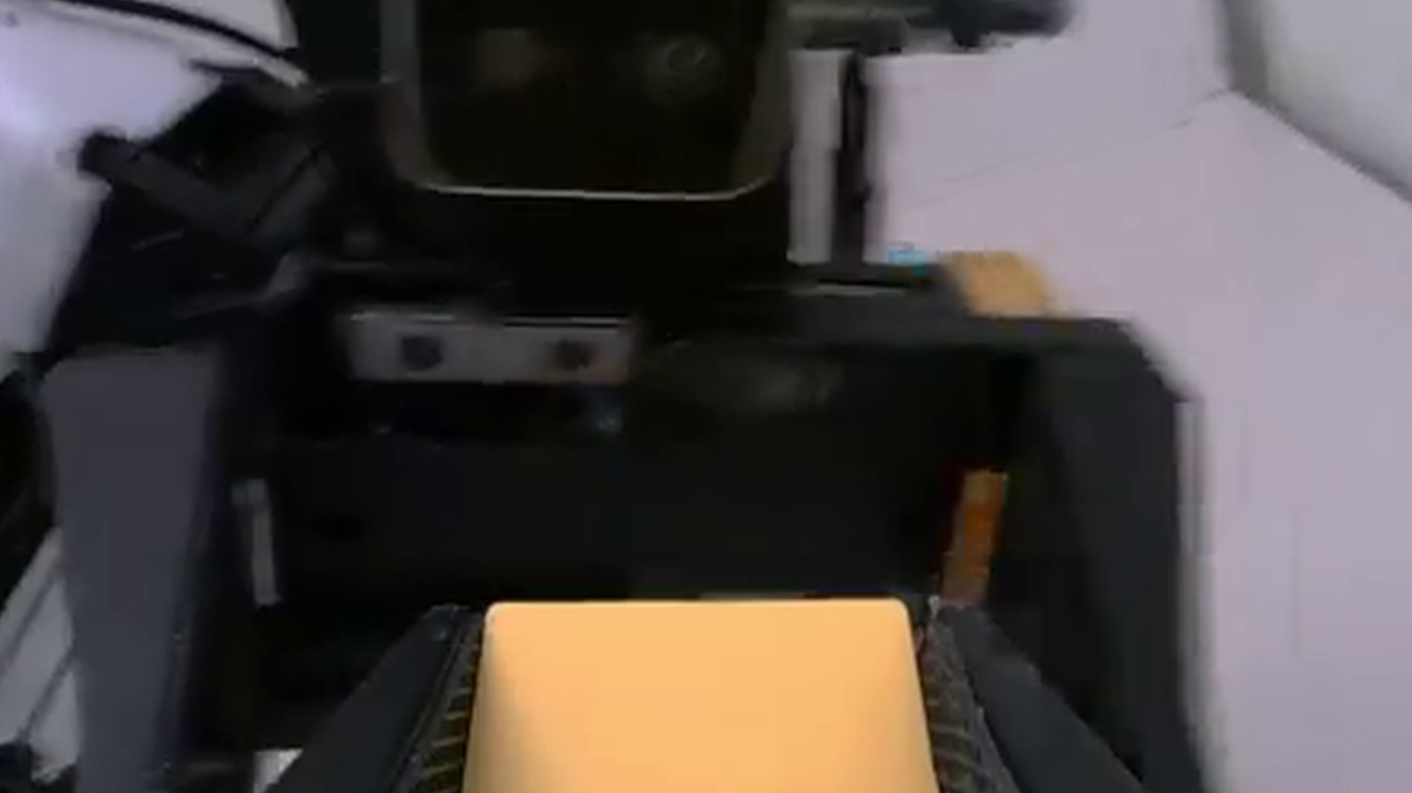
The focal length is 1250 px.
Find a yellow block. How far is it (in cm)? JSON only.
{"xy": [702, 785], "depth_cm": 8.2}
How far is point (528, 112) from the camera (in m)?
0.130
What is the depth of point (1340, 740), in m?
0.407
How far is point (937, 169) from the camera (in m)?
0.865
